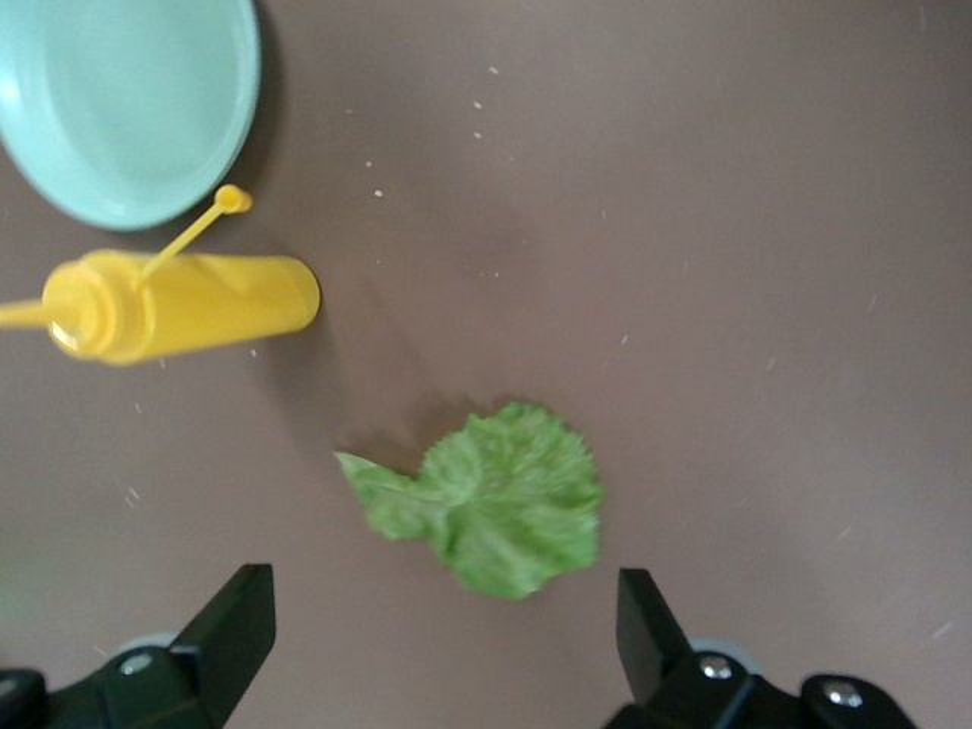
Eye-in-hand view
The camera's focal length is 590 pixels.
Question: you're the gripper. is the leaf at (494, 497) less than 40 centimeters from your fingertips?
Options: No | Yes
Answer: Yes

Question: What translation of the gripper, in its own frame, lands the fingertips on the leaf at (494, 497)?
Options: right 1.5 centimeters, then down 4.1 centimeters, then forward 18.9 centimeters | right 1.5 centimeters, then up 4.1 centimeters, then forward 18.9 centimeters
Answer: right 1.5 centimeters, then down 4.1 centimeters, then forward 18.9 centimeters

